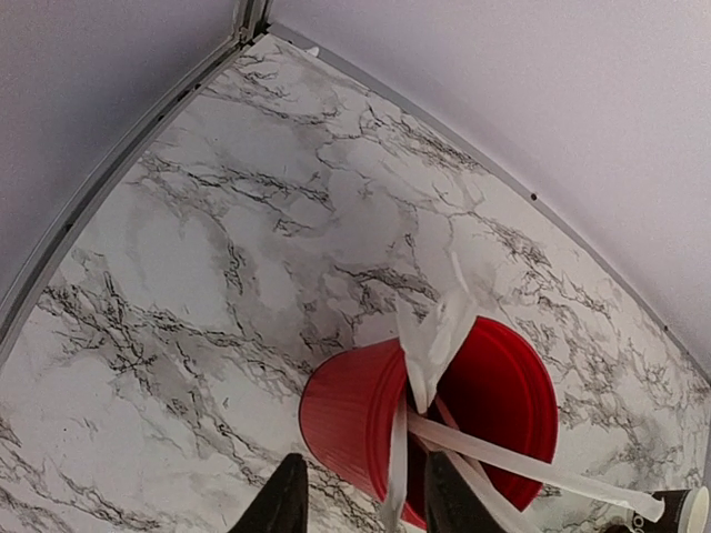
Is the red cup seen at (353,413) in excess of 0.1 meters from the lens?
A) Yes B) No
A
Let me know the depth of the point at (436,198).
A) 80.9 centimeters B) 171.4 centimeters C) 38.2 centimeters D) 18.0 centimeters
C
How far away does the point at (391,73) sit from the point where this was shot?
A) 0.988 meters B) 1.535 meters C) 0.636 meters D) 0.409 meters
D
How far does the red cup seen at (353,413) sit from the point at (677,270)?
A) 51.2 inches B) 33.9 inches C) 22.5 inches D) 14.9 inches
C
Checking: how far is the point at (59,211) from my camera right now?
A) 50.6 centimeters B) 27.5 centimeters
B
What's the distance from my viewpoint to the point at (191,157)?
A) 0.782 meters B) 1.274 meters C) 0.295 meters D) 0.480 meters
C
